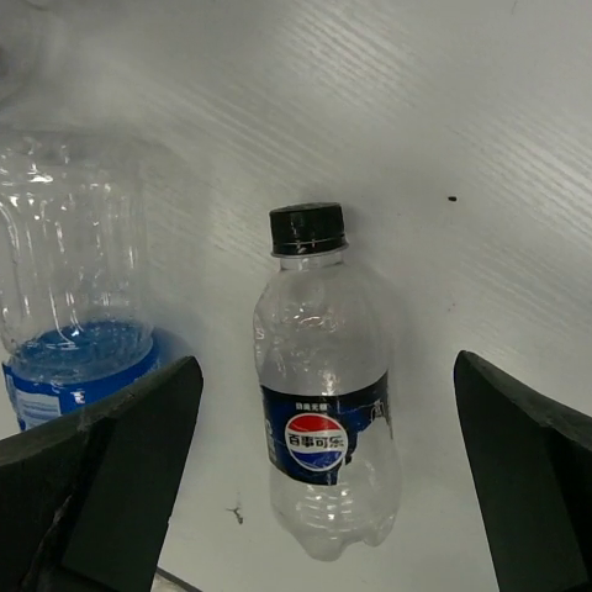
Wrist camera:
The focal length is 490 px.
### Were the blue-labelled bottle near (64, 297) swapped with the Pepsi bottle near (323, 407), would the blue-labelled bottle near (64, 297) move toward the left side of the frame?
no

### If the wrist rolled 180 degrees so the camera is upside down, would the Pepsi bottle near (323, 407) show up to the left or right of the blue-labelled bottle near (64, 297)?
left

